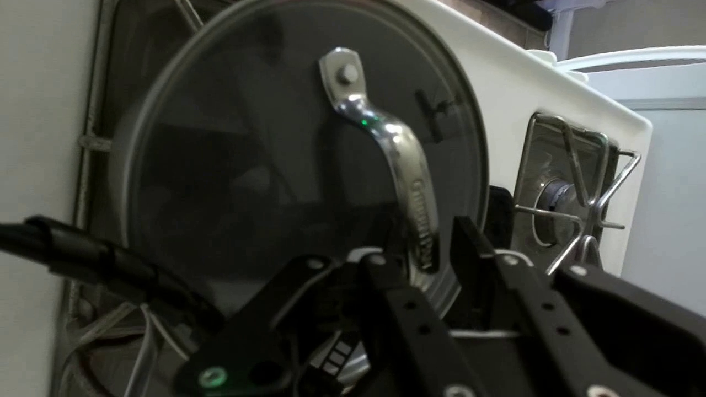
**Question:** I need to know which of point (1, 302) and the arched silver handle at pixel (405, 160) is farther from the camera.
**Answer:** Point (1, 302) is the farther one.

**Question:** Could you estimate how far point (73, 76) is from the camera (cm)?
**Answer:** About 21 centimeters from the camera.

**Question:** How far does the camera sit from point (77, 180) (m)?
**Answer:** 0.21 meters.

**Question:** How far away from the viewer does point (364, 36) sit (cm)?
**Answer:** The depth is 18 centimeters.

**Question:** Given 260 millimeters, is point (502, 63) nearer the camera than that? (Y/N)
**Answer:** N

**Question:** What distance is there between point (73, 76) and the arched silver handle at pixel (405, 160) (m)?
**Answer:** 0.18 meters or so.

